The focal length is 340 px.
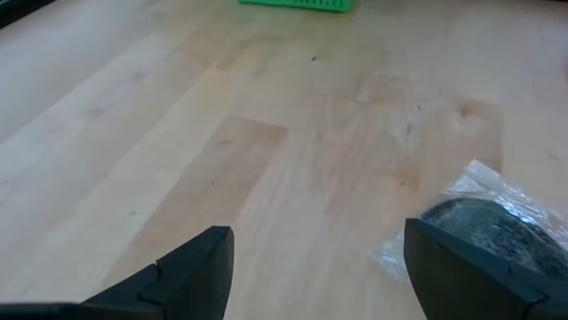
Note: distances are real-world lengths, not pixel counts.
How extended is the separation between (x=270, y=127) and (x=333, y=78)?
77mm

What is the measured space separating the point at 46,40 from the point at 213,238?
0.372 metres

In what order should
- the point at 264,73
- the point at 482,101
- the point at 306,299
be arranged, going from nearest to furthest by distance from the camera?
the point at 306,299 < the point at 482,101 < the point at 264,73

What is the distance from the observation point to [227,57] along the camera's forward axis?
0.313 meters

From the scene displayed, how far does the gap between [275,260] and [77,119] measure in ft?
0.638

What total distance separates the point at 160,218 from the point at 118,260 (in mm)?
30

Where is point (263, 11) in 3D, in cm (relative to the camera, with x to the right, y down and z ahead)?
(-2.2, -16.0, 37.4)

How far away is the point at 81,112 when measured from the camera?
268 millimetres

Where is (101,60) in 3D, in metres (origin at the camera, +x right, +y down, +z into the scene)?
(-0.170, -0.092, 0.319)

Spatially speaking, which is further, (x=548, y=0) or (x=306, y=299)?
(x=548, y=0)

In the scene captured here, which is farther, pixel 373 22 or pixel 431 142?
pixel 373 22

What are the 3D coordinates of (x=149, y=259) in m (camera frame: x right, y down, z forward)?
(-0.071, 0.053, 0.179)

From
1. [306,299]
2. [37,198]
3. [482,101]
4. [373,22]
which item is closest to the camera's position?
[306,299]

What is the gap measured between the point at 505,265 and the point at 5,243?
9.31 inches

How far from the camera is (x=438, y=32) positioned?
12.96 inches

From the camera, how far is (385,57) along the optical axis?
303mm

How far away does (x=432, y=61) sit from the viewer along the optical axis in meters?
0.296

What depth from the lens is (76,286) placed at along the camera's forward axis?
17.0cm

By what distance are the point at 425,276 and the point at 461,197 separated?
127 mm

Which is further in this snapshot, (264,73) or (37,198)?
(264,73)

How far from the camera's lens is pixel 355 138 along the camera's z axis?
23.5 centimetres

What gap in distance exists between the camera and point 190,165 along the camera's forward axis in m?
0.224

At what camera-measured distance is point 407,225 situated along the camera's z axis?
10.3cm
